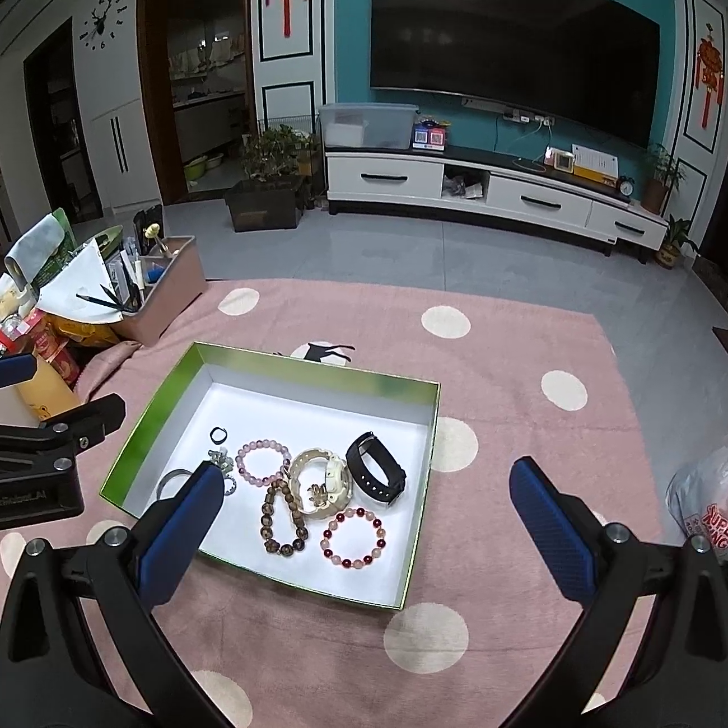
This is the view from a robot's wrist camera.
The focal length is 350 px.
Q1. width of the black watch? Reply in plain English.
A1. The span of the black watch from edge to edge is 0.063 m.

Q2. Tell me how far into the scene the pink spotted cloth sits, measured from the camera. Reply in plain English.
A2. In this image, the depth of the pink spotted cloth is roughly 0.226 m.

